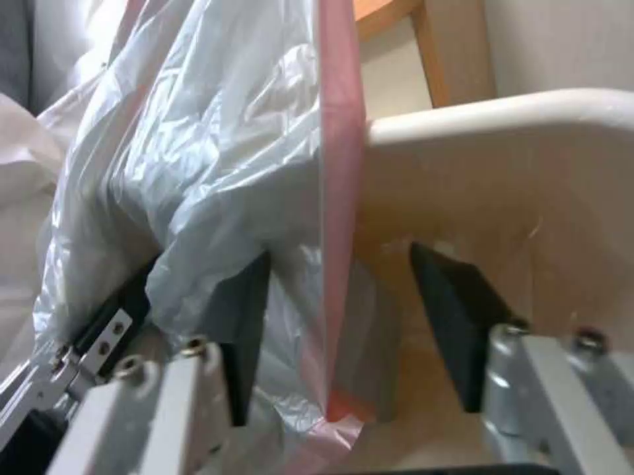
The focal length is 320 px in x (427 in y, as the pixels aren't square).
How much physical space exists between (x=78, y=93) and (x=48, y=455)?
0.464m

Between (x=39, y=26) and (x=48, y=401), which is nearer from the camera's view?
(x=48, y=401)

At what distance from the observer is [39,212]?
345 millimetres

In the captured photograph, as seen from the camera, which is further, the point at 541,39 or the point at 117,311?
the point at 541,39

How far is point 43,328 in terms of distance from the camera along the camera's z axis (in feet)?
0.544

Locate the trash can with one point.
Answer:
(502, 198)

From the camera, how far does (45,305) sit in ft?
0.546

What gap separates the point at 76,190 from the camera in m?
0.147

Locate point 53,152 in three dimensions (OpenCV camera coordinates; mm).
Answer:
(-290, -70, 351)

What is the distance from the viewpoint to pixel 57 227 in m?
0.157

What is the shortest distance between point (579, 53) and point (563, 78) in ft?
0.112

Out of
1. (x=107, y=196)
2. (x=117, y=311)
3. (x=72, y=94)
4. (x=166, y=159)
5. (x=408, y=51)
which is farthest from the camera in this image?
(x=72, y=94)

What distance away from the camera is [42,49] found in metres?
0.544

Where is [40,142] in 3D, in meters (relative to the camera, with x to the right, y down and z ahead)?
(-0.299, -0.078, 0.344)

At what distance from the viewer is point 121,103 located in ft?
0.409

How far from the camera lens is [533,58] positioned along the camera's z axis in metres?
0.547

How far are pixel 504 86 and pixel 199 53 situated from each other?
635mm

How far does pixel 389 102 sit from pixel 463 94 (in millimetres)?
105
